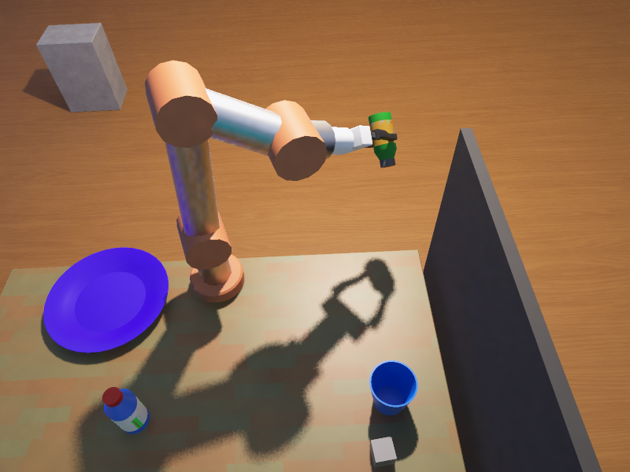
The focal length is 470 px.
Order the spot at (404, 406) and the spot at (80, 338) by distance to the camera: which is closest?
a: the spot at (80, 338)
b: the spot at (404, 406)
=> b: the spot at (404, 406)
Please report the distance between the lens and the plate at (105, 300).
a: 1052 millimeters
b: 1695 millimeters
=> a: 1052 millimeters
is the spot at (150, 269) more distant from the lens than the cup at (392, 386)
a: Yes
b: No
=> a: Yes
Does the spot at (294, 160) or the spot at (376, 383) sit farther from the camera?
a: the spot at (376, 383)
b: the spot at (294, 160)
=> a: the spot at (376, 383)
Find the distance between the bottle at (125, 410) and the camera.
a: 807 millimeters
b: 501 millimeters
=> a: 807 millimeters
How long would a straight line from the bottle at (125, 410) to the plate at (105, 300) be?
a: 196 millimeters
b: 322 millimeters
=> b: 322 millimeters
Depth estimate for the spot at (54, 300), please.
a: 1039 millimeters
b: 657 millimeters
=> a: 1039 millimeters
